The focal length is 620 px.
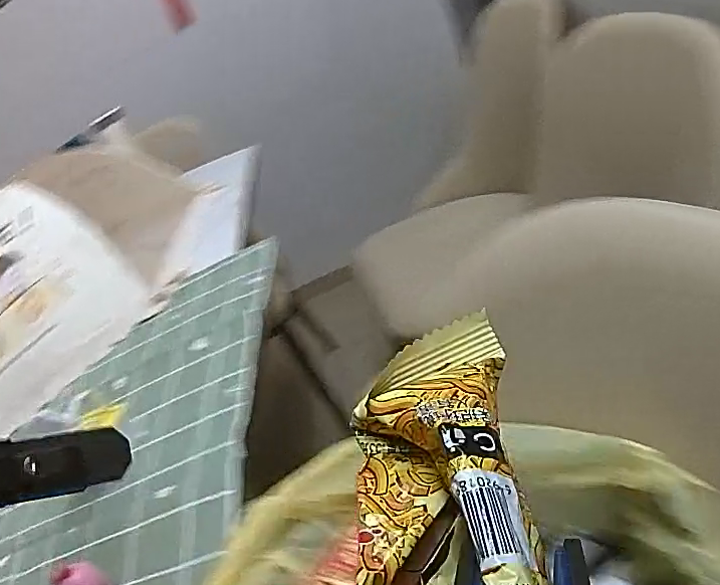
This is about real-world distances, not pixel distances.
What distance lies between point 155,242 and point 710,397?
824mm

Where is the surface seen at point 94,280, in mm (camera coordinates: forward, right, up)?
(717, -328, 26)

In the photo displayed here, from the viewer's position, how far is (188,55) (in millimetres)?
1953

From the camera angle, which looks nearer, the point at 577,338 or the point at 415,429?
the point at 415,429

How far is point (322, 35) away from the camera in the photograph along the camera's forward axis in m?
1.988

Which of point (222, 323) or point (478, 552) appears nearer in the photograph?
point (478, 552)

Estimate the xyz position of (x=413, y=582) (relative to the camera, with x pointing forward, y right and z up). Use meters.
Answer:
(0.122, 0.010, -0.061)

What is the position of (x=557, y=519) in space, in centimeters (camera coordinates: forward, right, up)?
(28.5, 9.7, -11.3)

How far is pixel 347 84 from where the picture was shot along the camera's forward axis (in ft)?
6.798

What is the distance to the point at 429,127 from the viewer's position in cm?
216.2

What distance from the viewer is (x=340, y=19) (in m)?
1.965

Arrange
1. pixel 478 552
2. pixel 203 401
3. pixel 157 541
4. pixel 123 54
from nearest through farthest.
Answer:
pixel 478 552 → pixel 157 541 → pixel 203 401 → pixel 123 54

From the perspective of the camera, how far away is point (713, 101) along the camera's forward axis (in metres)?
0.522

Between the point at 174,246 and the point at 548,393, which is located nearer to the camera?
the point at 548,393

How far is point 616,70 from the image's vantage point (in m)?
0.688

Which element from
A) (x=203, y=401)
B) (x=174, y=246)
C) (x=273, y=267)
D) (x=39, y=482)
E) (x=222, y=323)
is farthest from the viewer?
(x=174, y=246)

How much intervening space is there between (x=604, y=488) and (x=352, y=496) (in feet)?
0.410

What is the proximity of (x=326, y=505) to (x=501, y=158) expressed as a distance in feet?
3.760

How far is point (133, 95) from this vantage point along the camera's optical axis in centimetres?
198.5

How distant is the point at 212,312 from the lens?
635mm

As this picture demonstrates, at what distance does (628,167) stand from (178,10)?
1726mm

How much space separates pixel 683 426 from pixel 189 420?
1.222 feet

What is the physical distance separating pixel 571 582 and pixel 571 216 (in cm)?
22.5
